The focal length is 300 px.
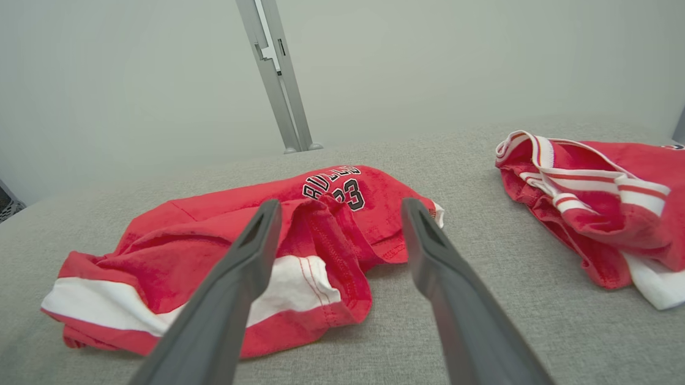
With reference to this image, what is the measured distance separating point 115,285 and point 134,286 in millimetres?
14

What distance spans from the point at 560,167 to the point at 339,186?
18.9cm

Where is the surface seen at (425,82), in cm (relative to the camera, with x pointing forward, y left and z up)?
(70.1, -19.4, 25.7)

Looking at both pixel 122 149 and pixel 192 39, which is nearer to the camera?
pixel 192 39

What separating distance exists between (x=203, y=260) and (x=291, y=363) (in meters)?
0.092

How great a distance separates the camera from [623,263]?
19.6 cm

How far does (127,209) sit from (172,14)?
0.485 meters

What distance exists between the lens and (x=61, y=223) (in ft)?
1.368

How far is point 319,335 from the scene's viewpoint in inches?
8.01

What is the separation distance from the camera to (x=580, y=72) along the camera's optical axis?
678mm

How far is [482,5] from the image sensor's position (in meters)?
0.608

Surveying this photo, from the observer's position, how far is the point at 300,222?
0.213 m

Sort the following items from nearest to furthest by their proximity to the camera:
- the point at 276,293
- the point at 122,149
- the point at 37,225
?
the point at 276,293 < the point at 37,225 < the point at 122,149

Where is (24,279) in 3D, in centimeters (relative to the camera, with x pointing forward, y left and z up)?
(31.9, 36.7, -10.1)

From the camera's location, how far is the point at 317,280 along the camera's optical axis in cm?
18.3

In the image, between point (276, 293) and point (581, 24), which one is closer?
point (276, 293)

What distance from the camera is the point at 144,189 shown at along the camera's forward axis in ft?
1.496

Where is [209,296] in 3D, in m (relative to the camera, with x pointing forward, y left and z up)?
(0.069, 0.031, -0.024)

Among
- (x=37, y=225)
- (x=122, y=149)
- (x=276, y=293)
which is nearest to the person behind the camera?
(x=276, y=293)

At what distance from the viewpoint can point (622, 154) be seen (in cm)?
26.0

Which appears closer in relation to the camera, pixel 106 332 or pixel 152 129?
pixel 106 332

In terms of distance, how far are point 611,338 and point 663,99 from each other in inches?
33.87

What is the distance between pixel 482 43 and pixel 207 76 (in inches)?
25.12
